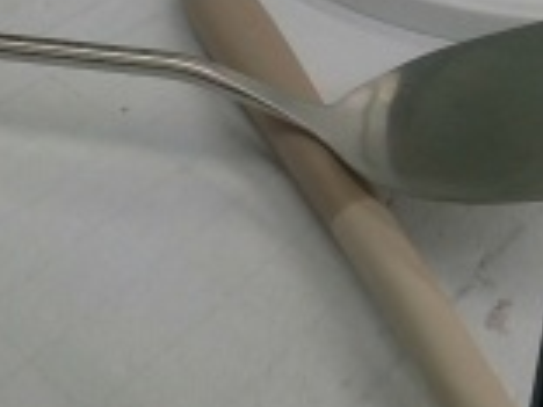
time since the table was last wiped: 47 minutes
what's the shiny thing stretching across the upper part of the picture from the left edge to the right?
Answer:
it's a metal utensil with a thin handle and a wide flat end, like a spatula.
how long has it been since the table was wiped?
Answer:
47 minutes
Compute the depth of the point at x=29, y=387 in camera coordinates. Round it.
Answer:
16 centimetres
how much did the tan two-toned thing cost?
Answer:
can't tell from the photo
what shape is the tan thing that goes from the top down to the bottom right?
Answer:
long and thin, like a rod
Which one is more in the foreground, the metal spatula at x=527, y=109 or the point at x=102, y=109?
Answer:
The metal spatula at x=527, y=109
